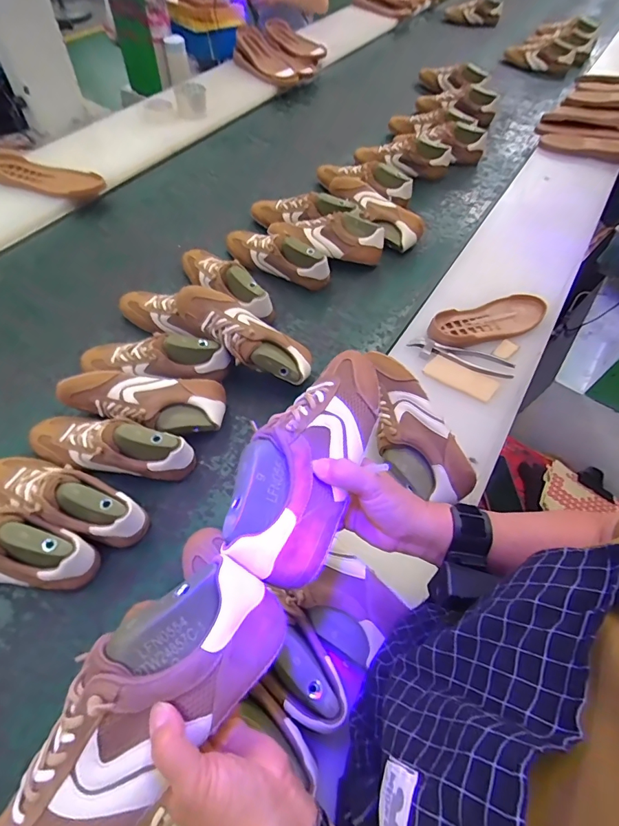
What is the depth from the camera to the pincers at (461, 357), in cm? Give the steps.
Edges: (406, 344), (513, 374)
Actual size across the view ≈ 20.7 cm
Size in pixels = √((513 − 406)² + (374 − 344)²) = 111 px
Focal length ≈ 420 px
Distance = focal length × actual size / size in pixels = 420 × 20.7 / 111 = 78.3 cm
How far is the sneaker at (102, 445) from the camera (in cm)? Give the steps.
Edges: (29, 434), (195, 458)
Actual size across the view ≈ 26.3 cm
Size in pixels = √((195 − 29)² + (458 − 434)²) = 168 px
Distance = focal length × actual size / size in pixels = 420 × 26.3 / 168 = 65.8 cm
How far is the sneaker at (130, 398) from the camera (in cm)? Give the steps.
Edges: (55, 394), (225, 410)
Actual size across the view ≈ 29.1 cm
Size in pixels = √((225 − 55)² + (410 − 394)²) = 171 px
Distance = focal length × actual size / size in pixels = 420 × 29.1 / 171 = 71.5 cm
